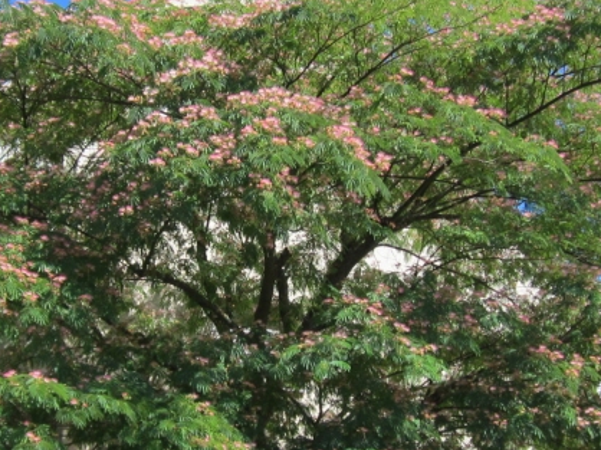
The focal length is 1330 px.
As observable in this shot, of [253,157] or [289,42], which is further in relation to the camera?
[289,42]

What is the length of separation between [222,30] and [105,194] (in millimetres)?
1777

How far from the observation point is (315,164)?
10.0 m

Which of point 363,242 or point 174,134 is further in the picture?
point 363,242

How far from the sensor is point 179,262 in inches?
454

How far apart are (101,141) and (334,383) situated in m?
2.74

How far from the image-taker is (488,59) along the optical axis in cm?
1119

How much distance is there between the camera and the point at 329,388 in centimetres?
1045

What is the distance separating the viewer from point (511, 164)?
10.7 m

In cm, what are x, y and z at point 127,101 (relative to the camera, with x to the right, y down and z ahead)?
(-142, -101, 1087)

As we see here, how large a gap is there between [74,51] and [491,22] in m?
3.50

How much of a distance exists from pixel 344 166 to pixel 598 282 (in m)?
2.23

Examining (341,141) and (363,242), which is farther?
(363,242)

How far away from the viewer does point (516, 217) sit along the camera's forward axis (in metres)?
11.1

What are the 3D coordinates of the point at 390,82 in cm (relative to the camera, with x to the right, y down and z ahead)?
(73, -116, 1096)

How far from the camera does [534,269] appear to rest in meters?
10.9

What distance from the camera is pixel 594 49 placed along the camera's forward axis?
36.5 feet

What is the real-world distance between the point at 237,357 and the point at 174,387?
0.53 m

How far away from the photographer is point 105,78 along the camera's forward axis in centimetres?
1076

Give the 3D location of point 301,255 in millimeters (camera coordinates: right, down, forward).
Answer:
(4, 265, 11696)

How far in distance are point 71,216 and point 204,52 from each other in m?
1.73
